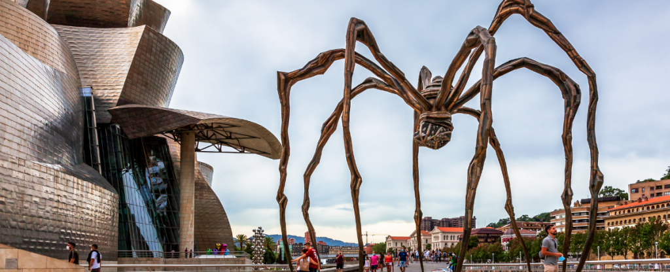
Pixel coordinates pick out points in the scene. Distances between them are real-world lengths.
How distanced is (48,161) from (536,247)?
66.7m

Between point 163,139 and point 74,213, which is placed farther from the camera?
point 163,139

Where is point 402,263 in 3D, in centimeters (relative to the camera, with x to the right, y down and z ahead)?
(253, 476, 2052)

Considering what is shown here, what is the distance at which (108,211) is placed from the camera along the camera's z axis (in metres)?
30.1

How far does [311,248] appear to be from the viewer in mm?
9656

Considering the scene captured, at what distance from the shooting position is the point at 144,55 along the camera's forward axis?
38.7 meters

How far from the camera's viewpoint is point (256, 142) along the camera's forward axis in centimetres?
4241

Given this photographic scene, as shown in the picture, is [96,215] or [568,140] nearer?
[568,140]

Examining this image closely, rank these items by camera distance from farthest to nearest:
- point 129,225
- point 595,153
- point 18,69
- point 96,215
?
point 129,225, point 96,215, point 18,69, point 595,153

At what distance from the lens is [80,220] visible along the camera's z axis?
2666 centimetres

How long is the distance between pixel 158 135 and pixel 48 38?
1300cm

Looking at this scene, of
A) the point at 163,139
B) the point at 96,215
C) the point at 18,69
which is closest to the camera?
the point at 18,69

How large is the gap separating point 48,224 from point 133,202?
1199 centimetres

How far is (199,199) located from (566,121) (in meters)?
47.9

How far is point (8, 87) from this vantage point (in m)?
22.7

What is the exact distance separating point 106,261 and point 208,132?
580 inches

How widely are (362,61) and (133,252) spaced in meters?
30.2

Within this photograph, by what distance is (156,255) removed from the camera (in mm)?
35812

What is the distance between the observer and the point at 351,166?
21.5 feet

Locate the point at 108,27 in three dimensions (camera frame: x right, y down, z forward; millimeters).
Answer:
(-17408, -8365, 42125)

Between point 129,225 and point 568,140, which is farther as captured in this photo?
point 129,225

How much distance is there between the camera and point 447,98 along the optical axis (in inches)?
312

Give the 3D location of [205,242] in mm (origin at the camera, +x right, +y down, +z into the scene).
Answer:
(-12429, 10237, 52500)
